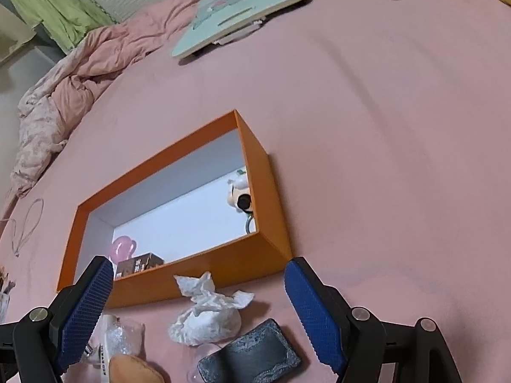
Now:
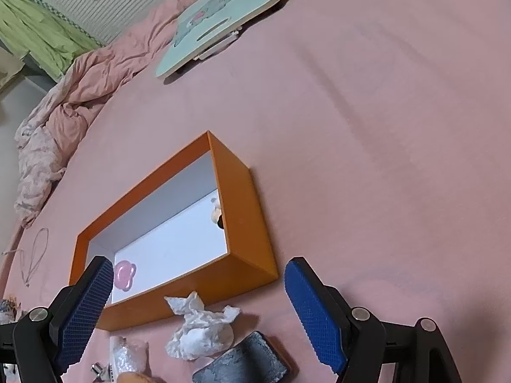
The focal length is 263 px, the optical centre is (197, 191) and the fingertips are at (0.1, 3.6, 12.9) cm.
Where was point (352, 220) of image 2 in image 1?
[368, 213]
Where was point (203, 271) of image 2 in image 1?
[217, 252]
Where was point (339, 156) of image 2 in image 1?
[359, 151]
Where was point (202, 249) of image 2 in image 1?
[215, 230]
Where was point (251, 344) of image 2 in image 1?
[264, 332]
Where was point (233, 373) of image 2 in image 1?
[243, 363]
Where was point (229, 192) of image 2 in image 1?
[257, 170]
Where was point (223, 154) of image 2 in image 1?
[247, 134]
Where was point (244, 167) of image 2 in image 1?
[264, 152]
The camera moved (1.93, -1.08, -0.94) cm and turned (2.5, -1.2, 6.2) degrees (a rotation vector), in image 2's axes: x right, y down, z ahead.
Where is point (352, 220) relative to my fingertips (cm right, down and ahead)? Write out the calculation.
Match in image 1: (368, 213)
Lens distortion: too large to triangulate
Depth ≈ 16.4 cm
Right of the camera ≈ 11.1 cm
Down from the camera ≈ 2.1 cm
From the fingertips = (right, down, depth) - fingertips = (11.1, 2.1, 16.4) - (0.1, 3.6, 12.9) = (11.0, -1.5, 3.5) cm
Between the fingers? no
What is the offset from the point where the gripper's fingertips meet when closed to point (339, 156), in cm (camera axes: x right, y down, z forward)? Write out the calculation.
Match in image 1: (359, 151)
Lens distortion: too large to triangulate
Depth ≈ 19.6 cm
Right of the camera ≈ 11.9 cm
Down from the camera ≈ -2.9 cm
From the fingertips = (right, down, depth) - fingertips = (11.9, -2.9, 19.6) - (0.1, 3.6, 12.9) = (11.8, -6.5, 6.7) cm
Between the fingers? no
